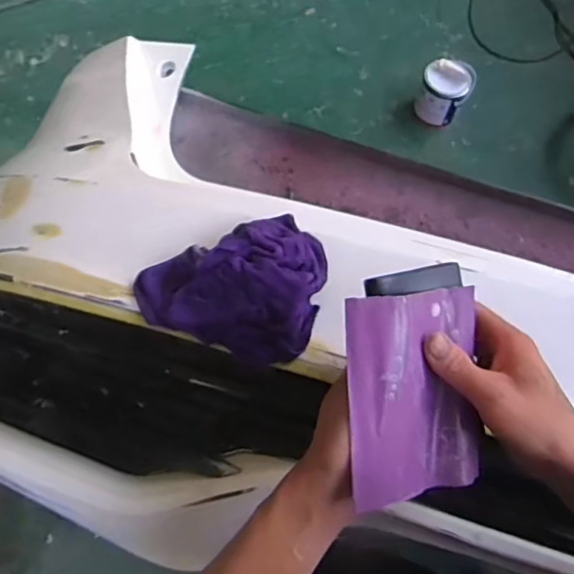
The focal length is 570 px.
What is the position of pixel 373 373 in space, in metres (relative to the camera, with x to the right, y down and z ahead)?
(0.056, 0.056, 0.366)

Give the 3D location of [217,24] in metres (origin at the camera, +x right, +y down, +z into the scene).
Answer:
(-0.258, -0.971, 2.094)

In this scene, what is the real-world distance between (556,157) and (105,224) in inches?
66.49

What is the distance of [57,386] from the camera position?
1.834 ft

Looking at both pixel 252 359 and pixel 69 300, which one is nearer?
pixel 252 359

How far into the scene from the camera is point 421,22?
214.8 cm

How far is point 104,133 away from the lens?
0.78m

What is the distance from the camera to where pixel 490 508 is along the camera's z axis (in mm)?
480

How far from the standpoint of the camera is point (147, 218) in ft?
2.06

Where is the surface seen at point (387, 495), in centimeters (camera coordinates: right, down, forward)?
(6.7, 13.9, 37.5)

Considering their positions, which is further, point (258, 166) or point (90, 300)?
point (258, 166)

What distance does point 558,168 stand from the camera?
73.79 inches

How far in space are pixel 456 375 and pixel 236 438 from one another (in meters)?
0.23

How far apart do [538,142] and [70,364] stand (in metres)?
1.76

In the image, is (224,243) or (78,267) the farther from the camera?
(78,267)

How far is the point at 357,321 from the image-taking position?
0.37 metres

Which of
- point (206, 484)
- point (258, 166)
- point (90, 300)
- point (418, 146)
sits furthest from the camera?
point (418, 146)

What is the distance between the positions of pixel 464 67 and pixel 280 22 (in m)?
0.71

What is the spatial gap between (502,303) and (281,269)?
0.22 metres

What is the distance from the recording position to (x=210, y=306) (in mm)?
513

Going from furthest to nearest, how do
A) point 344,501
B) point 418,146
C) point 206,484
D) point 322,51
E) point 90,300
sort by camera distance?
1. point 322,51
2. point 418,146
3. point 90,300
4. point 206,484
5. point 344,501

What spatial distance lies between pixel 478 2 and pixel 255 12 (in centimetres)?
86.8

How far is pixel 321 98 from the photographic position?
197.8 cm
